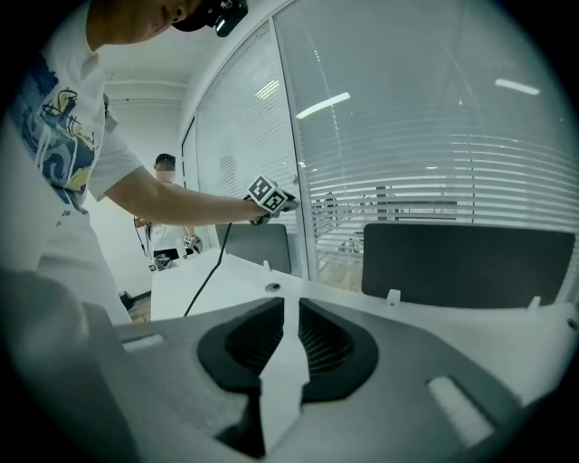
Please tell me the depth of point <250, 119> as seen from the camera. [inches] 23.0 in
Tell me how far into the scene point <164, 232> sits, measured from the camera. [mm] 1001 mm
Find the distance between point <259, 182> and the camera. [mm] 340 mm
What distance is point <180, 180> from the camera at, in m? 1.760 m
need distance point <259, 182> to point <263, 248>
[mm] 403 mm
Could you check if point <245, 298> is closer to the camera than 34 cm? no
